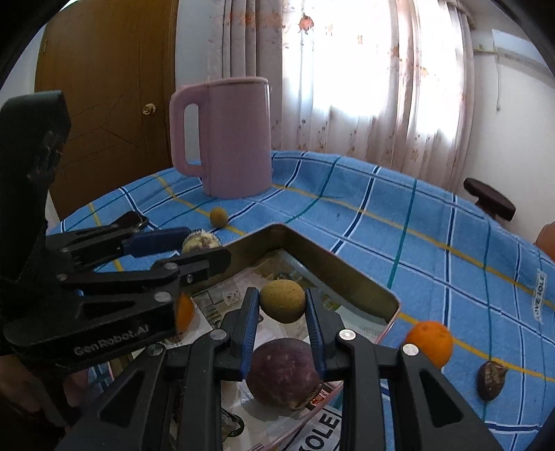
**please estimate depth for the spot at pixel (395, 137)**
1090 millimeters

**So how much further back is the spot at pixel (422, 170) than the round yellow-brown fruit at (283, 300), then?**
1292 millimeters

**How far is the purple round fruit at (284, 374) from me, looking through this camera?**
99 millimeters

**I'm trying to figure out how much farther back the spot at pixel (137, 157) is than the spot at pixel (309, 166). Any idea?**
399 millimeters

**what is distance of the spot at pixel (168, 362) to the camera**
63 millimeters

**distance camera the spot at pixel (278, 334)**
167 millimeters

